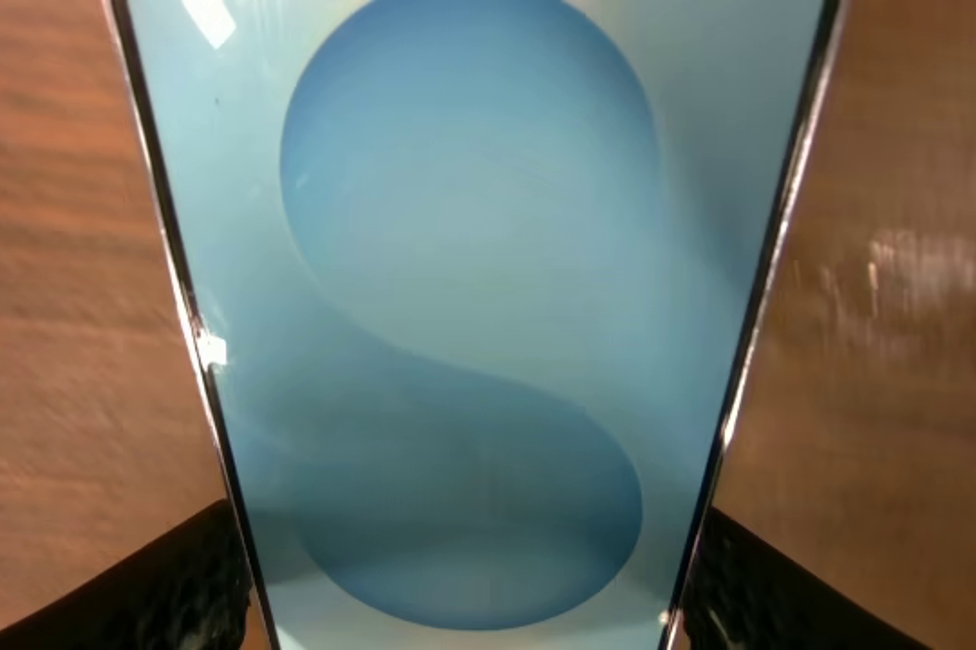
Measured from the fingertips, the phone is 58 mm away.
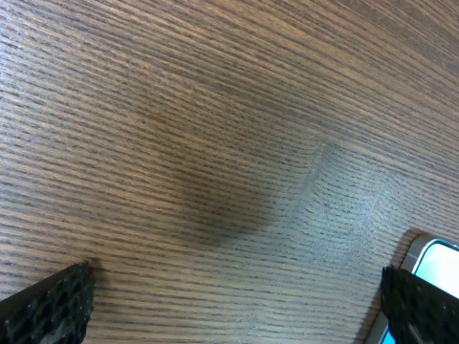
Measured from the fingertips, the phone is 123 mm away.
